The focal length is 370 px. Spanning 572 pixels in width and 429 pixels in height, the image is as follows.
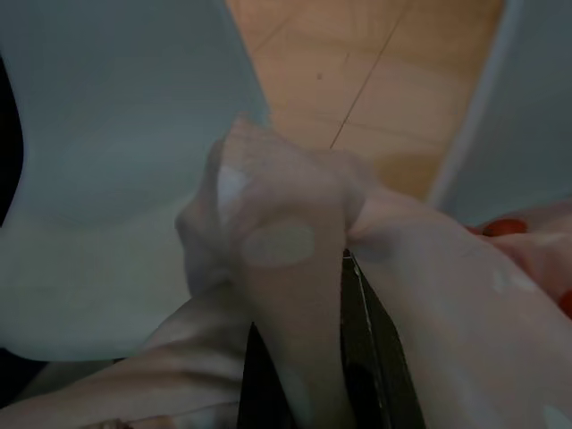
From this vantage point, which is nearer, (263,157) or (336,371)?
(336,371)

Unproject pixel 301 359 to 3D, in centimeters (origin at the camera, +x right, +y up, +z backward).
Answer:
(0.2, -2.6, -6.4)

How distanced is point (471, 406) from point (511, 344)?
2.1 centimetres

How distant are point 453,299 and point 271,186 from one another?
0.181 ft

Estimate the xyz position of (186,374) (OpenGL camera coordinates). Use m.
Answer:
(-0.026, -0.041, -0.092)

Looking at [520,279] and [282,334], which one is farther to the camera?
[520,279]

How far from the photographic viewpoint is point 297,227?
0.238ft

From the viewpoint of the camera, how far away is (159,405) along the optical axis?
0.277ft

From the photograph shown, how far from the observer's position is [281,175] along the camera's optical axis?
8.5cm

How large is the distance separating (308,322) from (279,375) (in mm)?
10

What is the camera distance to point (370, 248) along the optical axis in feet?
0.337

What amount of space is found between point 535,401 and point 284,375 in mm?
58

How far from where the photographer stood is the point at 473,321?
0.296ft

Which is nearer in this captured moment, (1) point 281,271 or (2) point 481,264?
(1) point 281,271

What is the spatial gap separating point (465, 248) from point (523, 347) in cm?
2.9

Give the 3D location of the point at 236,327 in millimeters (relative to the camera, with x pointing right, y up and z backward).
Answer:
(-14, -31, -98)

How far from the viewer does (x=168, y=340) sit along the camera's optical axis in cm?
10.4

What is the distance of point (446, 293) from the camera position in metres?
0.094

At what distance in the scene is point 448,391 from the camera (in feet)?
0.256

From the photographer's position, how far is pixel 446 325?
0.088 meters
